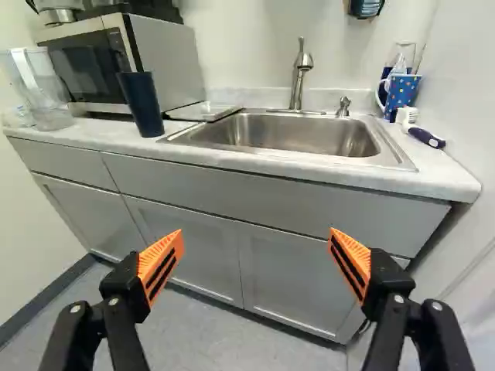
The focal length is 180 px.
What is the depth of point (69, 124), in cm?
68.7
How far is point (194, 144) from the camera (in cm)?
50.3
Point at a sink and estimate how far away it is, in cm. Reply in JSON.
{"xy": [309, 139], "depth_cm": 79.3}
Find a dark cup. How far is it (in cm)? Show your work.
Position in the image: (141, 105)
Edges: (128, 106), (157, 99)
Span in the image = sqrt((157 - 128)**2 + (106 - 99)**2) = 30 px
Real span ~ 7.9 cm
Depth = focal length * real span / span in the image = 180 * 7.9 / 30 = 47.4 cm
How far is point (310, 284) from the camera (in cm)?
60.2
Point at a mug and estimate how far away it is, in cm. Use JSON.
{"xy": [402, 94], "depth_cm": 60.7}
